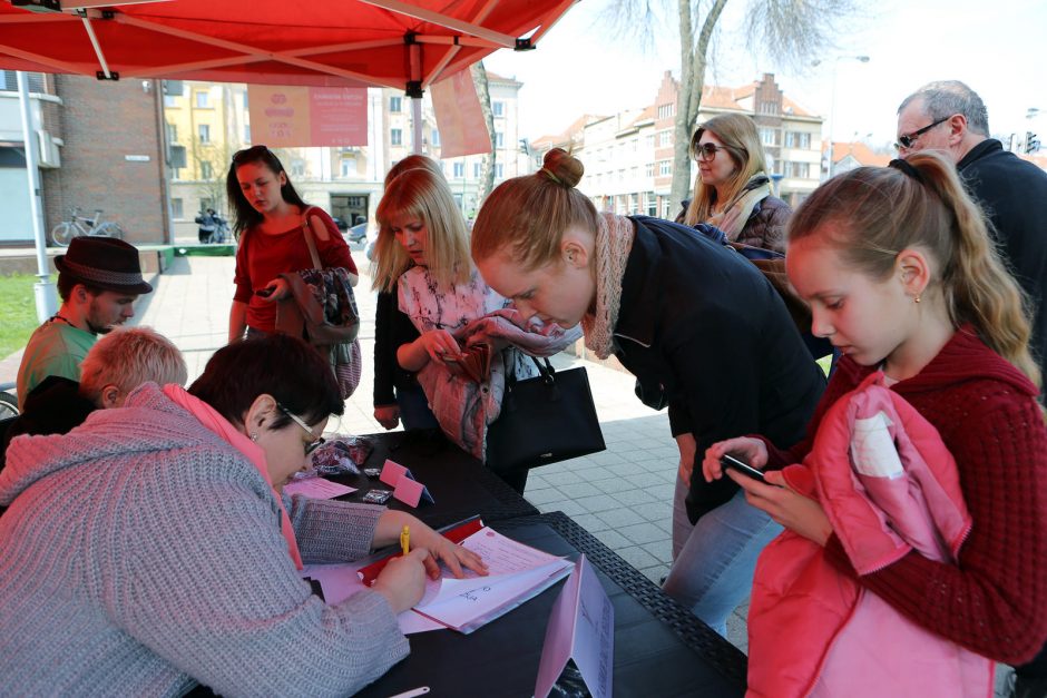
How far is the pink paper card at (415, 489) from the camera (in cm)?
179.1
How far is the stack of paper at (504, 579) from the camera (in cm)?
132.9
